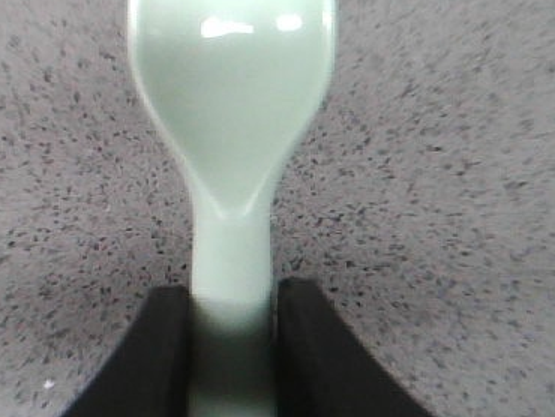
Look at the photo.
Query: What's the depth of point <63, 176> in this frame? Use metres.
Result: 0.266 m
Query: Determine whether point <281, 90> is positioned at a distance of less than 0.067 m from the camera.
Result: No
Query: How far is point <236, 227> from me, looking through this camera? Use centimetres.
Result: 11.4 cm
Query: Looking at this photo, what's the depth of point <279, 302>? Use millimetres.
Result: 111 mm
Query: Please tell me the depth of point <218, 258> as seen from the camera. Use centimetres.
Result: 11.5 cm
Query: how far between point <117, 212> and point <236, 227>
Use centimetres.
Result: 16.1 cm
